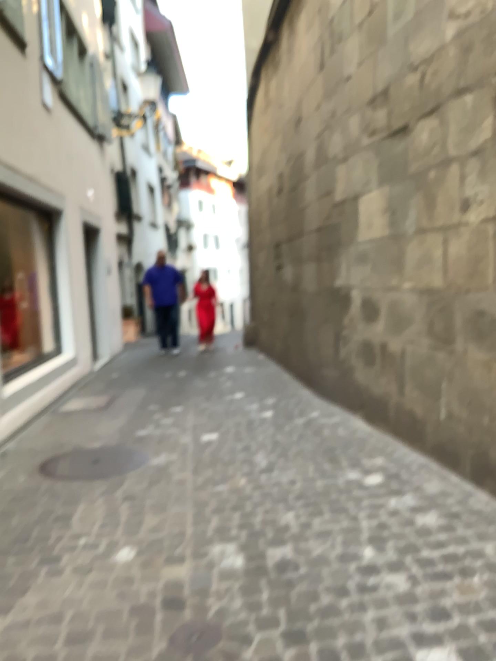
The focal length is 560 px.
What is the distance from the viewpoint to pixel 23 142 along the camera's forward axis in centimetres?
482

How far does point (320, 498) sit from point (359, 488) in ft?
0.78

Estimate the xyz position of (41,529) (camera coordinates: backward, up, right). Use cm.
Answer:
(-279, -103, -103)

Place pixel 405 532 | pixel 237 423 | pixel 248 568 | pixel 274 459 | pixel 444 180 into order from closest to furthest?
pixel 248 568, pixel 405 532, pixel 444 180, pixel 274 459, pixel 237 423

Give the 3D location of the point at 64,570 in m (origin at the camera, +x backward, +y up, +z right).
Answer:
(-2.38, -1.05, -0.78)

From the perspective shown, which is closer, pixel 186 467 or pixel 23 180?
pixel 186 467

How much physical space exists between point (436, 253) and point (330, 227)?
1.71 meters

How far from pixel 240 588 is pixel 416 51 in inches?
122

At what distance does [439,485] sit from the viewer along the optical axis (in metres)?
2.93

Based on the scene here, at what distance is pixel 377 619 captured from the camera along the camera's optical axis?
6.21 feet

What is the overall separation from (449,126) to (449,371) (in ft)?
4.43

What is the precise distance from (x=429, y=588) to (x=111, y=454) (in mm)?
2476

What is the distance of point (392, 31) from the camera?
11.8 ft

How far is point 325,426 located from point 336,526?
1.64m

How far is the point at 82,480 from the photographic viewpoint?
3.43 metres

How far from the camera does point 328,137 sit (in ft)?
15.9

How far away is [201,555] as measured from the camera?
96.0 inches

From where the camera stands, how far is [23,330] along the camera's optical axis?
15.0ft

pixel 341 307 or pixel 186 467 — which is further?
pixel 341 307

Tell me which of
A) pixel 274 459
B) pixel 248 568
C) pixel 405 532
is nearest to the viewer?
pixel 248 568

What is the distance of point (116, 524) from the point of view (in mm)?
2805

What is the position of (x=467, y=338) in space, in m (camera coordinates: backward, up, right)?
(-2.95, -0.08, 1.17)
